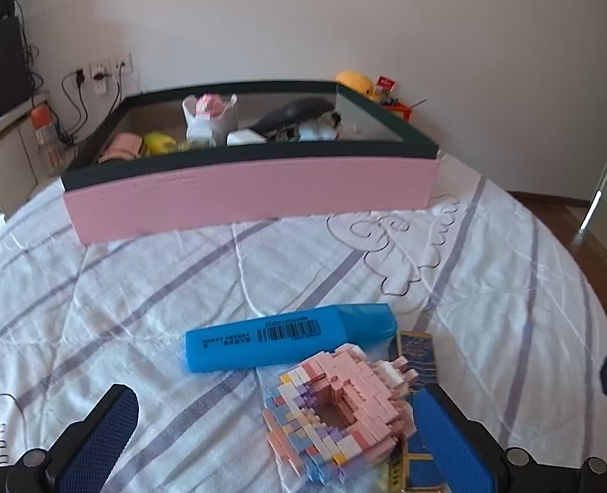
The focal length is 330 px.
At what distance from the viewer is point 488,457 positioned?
6.0cm

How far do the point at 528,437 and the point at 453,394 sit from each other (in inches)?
1.97

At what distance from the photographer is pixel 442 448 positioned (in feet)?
0.25

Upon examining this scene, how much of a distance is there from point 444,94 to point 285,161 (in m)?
1.56

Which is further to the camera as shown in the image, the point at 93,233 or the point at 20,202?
the point at 20,202

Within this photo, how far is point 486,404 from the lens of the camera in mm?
133

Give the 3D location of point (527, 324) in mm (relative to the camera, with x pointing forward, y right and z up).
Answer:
(175, 146, -44)

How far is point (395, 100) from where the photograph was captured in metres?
1.29

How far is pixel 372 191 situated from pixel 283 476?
20.3cm

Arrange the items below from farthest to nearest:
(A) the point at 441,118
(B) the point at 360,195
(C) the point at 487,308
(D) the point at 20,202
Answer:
(A) the point at 441,118, (D) the point at 20,202, (B) the point at 360,195, (C) the point at 487,308

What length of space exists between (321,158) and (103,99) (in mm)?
1242

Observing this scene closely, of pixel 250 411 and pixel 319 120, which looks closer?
pixel 250 411

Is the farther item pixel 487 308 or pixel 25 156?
pixel 25 156

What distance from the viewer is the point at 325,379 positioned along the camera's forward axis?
0.12 m

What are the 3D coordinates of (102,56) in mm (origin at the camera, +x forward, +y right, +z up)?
(939, -727, 761)

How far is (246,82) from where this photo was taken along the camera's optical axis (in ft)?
1.26

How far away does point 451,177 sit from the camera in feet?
1.08

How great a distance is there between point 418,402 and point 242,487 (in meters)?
0.07

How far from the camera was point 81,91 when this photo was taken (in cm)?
98.0

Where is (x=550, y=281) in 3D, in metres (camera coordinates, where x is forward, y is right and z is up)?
(0.211, 0.199, -0.019)

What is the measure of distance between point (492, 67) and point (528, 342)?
178.8 centimetres

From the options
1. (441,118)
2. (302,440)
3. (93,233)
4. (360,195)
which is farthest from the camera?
(441,118)

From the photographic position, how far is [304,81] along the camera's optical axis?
40.3 centimetres
